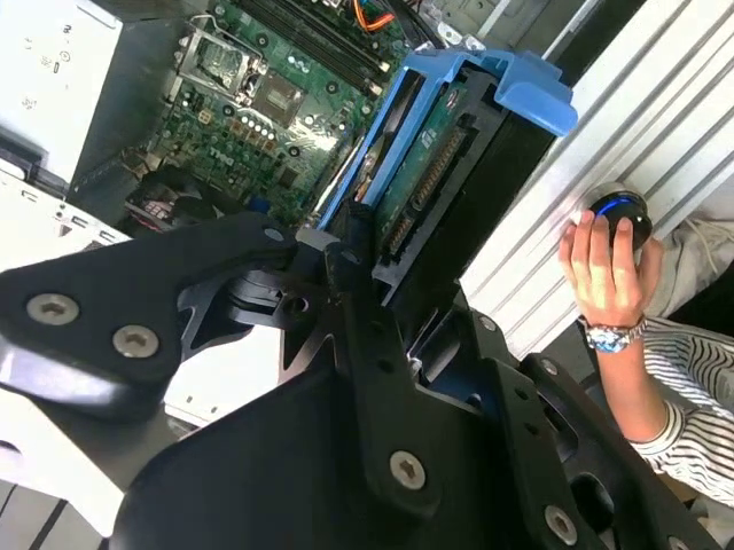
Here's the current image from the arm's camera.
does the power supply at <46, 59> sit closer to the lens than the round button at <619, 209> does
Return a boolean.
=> true
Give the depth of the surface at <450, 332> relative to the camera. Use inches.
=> 5.2 in
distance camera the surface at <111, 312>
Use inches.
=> 2.7 in
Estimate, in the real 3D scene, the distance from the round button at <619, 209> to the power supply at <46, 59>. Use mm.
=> 512 mm
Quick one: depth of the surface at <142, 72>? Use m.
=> 0.358 m
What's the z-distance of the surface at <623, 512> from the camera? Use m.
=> 0.085 m
